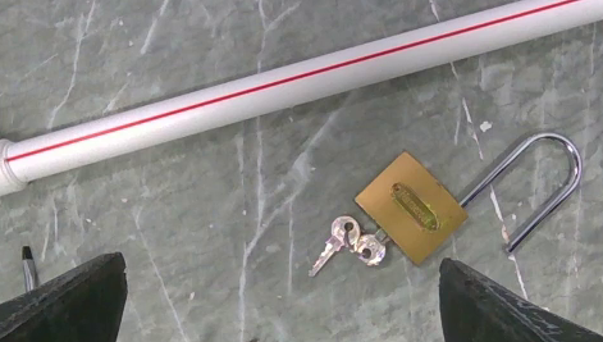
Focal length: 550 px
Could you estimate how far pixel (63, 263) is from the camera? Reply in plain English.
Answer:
From where the picture was taken, pixel (63, 263) is about 35.3 cm away.
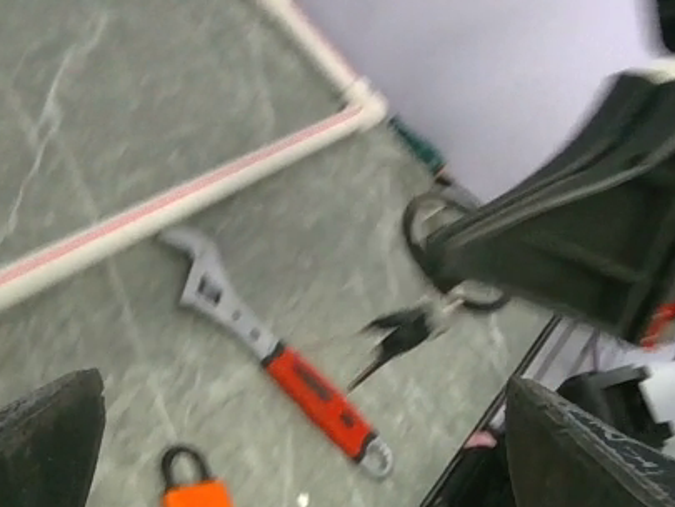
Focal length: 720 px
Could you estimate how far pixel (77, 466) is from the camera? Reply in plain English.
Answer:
From where the picture was taken, pixel (77, 466) is about 13.2 cm away.
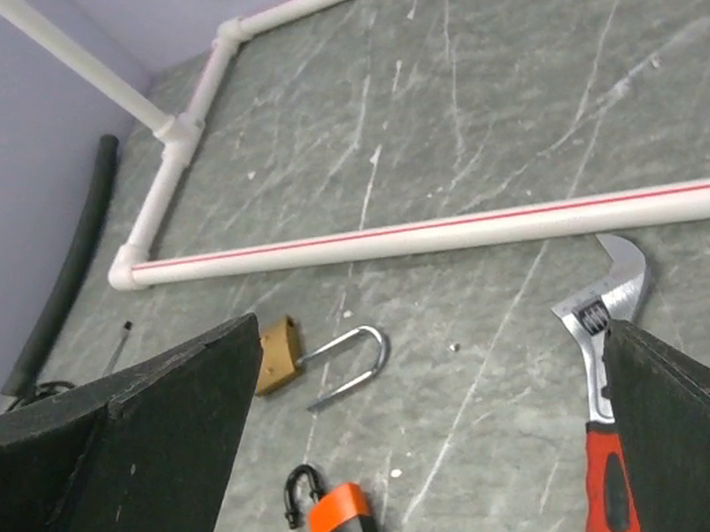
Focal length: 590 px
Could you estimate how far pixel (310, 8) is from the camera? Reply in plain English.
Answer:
From where the picture was taken, pixel (310, 8) is about 76.8 cm away.
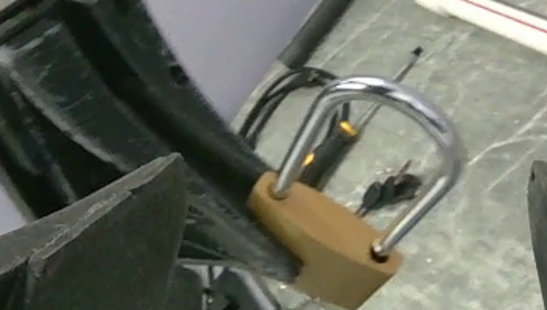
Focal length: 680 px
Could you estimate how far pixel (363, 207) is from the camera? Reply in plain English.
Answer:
From where the picture was taken, pixel (363, 207) is about 58.1 cm away.
